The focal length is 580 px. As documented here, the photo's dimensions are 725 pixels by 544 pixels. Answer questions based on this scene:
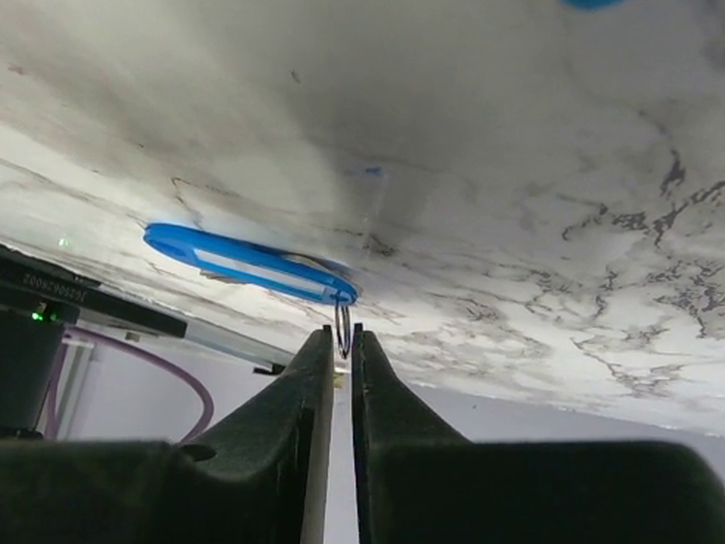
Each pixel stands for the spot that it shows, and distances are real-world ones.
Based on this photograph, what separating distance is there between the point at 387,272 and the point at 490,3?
85mm

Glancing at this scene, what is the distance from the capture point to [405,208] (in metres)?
0.082

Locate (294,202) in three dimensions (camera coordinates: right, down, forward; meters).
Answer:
(-0.010, -0.011, 0.089)

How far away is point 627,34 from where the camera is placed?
0.039 m

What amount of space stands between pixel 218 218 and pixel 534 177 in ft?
0.206

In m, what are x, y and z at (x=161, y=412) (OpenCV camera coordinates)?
(-0.199, 0.138, 0.571)

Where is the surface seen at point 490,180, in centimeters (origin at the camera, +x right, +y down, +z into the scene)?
(1.5, -1.1, 6.7)

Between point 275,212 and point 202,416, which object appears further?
point 202,416

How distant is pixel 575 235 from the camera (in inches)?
3.10

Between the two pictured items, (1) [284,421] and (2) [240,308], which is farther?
(2) [240,308]

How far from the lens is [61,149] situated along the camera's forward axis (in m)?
0.087

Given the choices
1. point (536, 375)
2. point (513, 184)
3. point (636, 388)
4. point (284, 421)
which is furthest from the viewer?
point (536, 375)

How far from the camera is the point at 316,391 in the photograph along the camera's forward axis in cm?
10.2

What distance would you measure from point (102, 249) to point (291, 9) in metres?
0.138

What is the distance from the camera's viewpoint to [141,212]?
11.5cm

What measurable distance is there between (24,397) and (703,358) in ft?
0.872

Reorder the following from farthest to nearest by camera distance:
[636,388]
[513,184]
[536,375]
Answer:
1. [536,375]
2. [636,388]
3. [513,184]

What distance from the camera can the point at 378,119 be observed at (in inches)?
2.31

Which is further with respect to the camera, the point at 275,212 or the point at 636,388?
the point at 636,388

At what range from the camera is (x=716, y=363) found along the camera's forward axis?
0.147 meters

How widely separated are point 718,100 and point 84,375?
0.651 metres

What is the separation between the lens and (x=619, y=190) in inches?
2.48
